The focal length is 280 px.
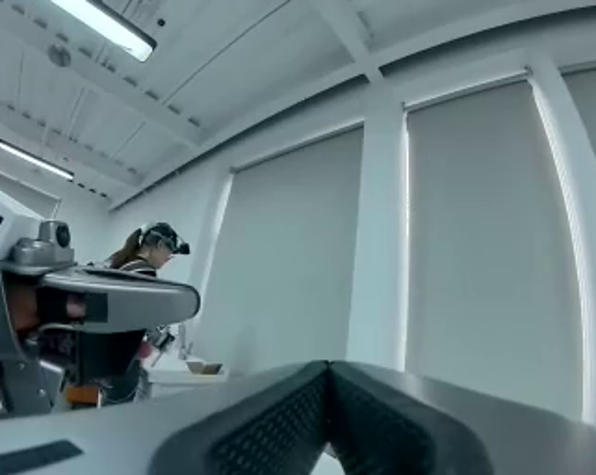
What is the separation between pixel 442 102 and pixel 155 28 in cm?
196.7

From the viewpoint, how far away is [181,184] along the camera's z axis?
2.947m

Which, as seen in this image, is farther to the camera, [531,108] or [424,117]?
[424,117]

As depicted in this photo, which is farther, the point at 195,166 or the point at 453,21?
the point at 195,166

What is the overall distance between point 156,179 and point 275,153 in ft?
6.240

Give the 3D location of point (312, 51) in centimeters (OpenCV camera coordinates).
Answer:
(7.2, -121.6, 160.9)

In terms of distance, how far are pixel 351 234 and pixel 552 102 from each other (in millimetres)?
1190

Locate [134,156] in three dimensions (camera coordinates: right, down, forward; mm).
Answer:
(-2045, -962, 3211)

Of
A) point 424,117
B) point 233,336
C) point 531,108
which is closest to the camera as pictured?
point 531,108

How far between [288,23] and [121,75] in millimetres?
1552

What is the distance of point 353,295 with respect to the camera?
1.270 metres

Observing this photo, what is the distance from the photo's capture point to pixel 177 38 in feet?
5.344

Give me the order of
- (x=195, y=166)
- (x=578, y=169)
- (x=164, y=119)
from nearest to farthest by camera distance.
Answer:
(x=578, y=169), (x=164, y=119), (x=195, y=166)

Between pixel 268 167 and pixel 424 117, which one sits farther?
pixel 268 167

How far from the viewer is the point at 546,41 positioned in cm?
88.9

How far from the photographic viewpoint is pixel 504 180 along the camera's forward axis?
1074 millimetres

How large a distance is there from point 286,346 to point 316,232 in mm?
673

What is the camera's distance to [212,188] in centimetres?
244.1

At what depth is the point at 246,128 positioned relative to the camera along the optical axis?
2416 millimetres

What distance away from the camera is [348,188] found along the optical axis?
162.4 cm

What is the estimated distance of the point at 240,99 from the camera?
2.141 meters

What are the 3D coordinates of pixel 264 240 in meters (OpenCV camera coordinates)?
(-0.231, 0.020, 1.944)

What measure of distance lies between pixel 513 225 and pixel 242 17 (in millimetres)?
1888
